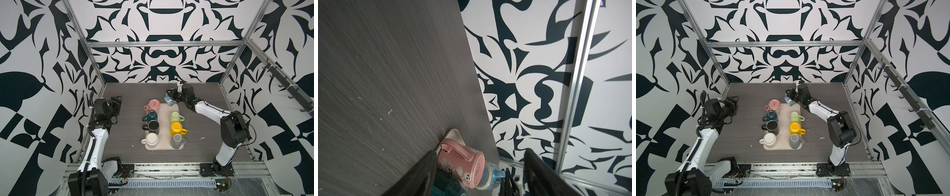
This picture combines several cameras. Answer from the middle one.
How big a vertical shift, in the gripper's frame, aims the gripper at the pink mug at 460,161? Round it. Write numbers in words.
Down twenty centimetres.
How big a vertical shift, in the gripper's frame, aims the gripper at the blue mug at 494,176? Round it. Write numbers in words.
Down thirty-three centimetres.
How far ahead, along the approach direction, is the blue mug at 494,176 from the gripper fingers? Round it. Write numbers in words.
Sixteen centimetres.
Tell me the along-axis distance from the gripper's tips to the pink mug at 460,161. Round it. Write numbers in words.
Thirteen centimetres.
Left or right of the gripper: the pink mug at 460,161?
Left.
